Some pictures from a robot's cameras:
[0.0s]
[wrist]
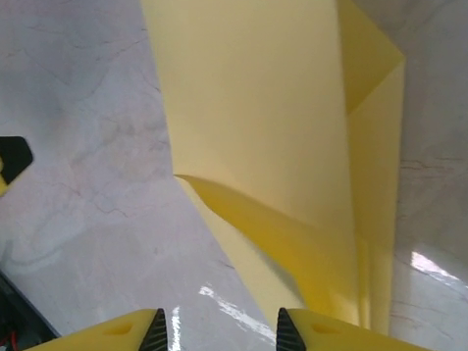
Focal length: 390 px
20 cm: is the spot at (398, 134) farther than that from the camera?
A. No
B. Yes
A.
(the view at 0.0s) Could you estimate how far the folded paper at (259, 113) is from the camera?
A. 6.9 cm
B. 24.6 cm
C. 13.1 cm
C.
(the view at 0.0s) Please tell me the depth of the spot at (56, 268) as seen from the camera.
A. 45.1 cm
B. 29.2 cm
B.
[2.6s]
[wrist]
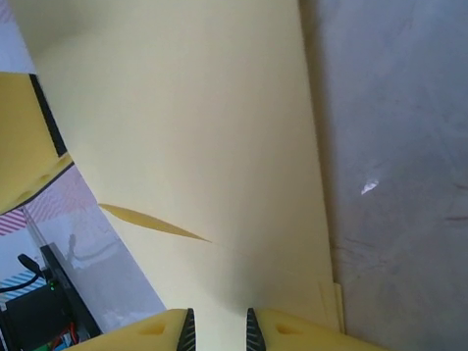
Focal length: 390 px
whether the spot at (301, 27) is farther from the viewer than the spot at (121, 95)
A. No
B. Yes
A.
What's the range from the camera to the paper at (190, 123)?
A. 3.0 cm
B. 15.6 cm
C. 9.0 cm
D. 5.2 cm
C.
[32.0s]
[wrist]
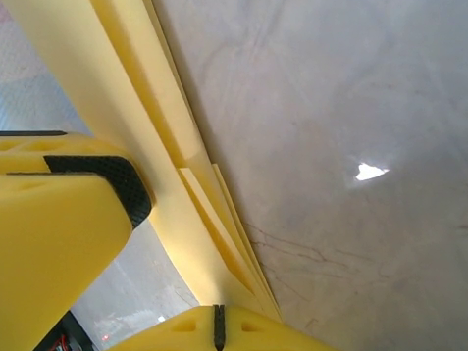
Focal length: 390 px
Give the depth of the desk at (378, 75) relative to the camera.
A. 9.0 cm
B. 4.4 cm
B.
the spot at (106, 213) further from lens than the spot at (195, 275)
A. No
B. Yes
A.
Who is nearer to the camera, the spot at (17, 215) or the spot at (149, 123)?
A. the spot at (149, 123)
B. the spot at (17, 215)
B.
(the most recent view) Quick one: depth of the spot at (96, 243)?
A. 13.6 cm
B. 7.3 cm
B.
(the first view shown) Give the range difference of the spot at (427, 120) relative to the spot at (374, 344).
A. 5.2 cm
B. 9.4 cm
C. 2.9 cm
C.
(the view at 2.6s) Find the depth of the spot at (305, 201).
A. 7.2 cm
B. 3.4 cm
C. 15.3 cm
A.
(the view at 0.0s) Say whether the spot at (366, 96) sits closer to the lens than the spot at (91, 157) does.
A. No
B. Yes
B.
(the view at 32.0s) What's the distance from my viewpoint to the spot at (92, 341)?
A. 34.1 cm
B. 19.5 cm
A.
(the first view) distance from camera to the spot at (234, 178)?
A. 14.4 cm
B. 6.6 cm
A.
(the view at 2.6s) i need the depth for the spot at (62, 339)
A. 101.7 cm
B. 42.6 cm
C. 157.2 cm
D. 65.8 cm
B.
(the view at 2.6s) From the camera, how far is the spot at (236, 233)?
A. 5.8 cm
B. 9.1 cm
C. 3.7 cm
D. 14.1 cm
B.
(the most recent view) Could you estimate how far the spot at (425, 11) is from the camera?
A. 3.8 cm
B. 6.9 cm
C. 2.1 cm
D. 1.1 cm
A.
